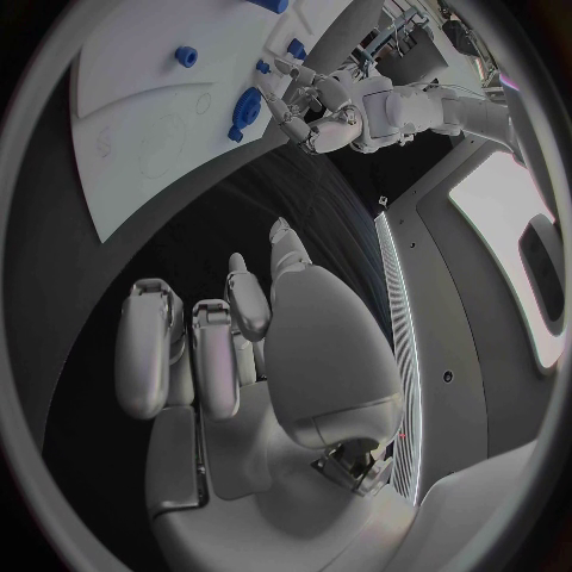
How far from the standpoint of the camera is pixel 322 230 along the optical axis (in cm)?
114.5

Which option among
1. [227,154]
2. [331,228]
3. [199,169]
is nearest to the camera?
[199,169]

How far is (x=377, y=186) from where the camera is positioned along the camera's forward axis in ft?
7.457

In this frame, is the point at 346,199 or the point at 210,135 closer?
the point at 210,135

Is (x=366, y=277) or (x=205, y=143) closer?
(x=205, y=143)

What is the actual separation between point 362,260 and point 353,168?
146.4cm

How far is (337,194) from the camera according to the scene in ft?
5.612

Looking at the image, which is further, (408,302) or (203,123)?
(408,302)

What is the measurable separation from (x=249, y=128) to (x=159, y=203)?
0.720 feet

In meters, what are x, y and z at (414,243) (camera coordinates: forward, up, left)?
(1.749, 0.463, -1.837)

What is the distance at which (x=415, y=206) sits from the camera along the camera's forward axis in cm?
189.7

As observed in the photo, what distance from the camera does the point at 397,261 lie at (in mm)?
1920

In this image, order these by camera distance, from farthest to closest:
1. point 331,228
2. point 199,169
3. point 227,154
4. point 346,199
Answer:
point 346,199, point 331,228, point 227,154, point 199,169

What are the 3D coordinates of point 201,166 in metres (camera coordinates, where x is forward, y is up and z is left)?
(0.243, 0.176, 0.146)

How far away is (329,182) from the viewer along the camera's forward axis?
1.659m

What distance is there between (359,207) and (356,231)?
0.773 m

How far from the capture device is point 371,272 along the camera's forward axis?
162.2 cm

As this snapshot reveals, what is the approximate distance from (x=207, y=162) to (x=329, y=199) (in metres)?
1.451

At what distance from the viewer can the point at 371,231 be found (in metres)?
2.227

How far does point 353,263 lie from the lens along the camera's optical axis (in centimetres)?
134.3

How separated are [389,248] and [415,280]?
0.711 meters

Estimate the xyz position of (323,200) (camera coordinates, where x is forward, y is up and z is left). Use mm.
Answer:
(1352, 615, -381)

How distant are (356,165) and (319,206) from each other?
158.9 cm
